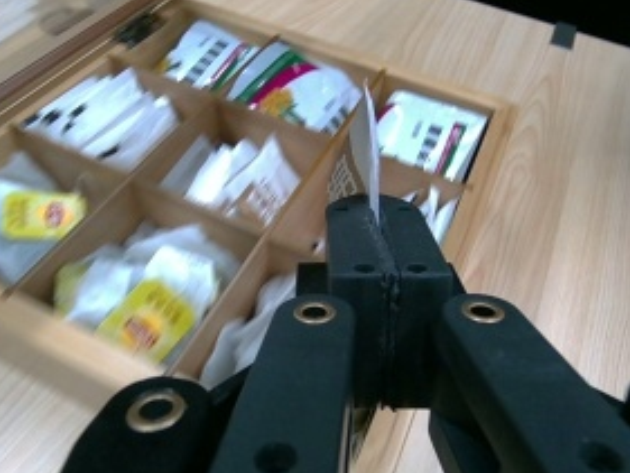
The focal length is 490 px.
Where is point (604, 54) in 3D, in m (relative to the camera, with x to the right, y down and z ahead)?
(0.277, -0.174, 0.457)

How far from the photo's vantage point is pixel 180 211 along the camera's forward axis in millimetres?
220

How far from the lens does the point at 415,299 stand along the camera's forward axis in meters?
0.078

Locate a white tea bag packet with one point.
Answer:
(368,149)

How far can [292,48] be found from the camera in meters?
0.297

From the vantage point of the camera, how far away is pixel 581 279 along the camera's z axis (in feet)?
0.952

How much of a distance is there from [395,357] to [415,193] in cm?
16.5

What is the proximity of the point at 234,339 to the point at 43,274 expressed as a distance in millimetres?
78

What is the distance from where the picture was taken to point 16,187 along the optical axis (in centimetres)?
22.3

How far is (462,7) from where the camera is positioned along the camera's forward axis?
49.5 centimetres

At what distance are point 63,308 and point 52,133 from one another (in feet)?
0.315

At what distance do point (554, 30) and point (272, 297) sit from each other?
44.2cm

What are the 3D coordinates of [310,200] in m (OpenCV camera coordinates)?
(-0.002, -0.017, 0.238)

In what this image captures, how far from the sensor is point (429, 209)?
225mm

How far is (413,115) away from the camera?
0.905 feet

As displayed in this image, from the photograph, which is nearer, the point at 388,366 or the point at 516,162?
the point at 388,366

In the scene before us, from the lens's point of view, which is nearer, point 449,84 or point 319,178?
point 319,178

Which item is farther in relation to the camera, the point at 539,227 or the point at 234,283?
the point at 539,227
